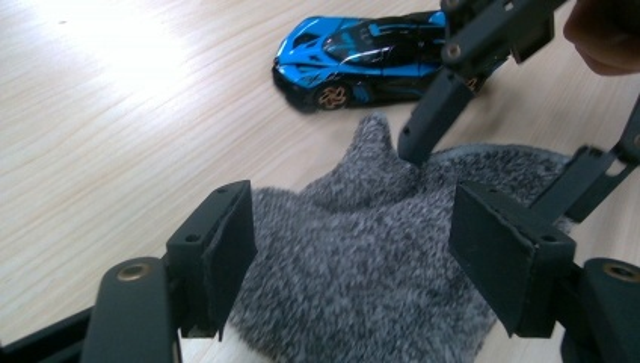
distance from camera to the spot at pixel (304, 44) ... 0.210 m.
the spot at pixel (249, 37) → the spot at pixel (411, 289) length ... 0.217 m.
the spot at pixel (64, 145) → the spot at pixel (565, 171) length ... 0.232 m.
farther of the spot at pixel (411, 289) and the spot at pixel (58, 214) ... The spot at pixel (58, 214).
the spot at pixel (609, 256) depth from viewpoint ... 0.170 m.
